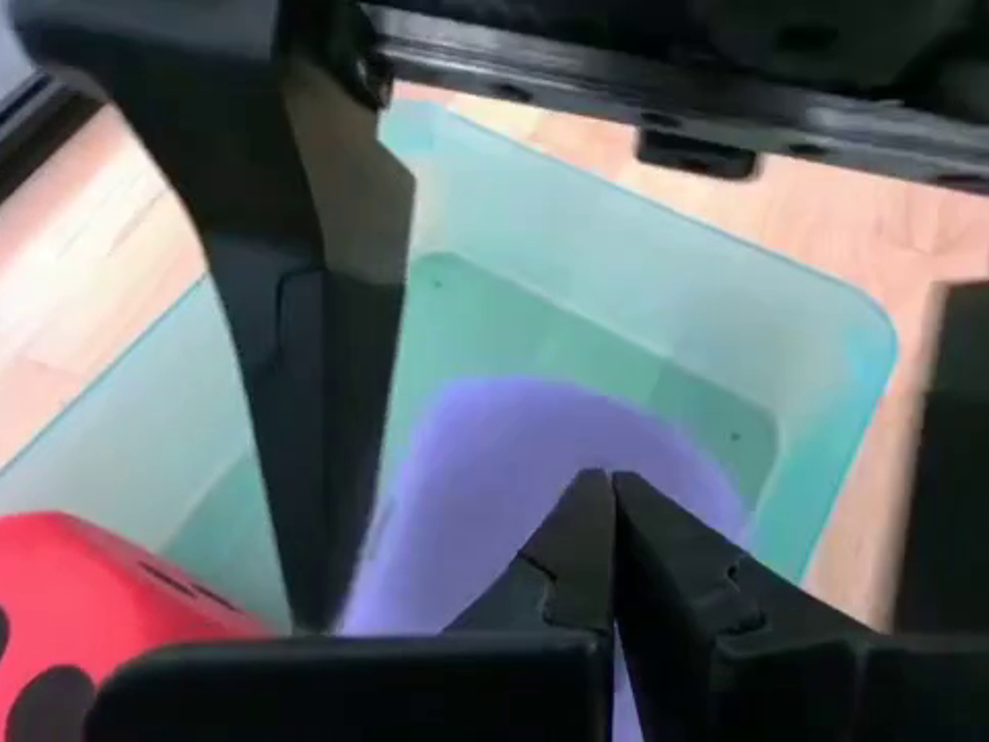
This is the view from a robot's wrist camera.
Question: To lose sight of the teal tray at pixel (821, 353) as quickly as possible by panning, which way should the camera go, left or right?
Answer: left

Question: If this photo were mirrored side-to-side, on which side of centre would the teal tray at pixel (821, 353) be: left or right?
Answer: left

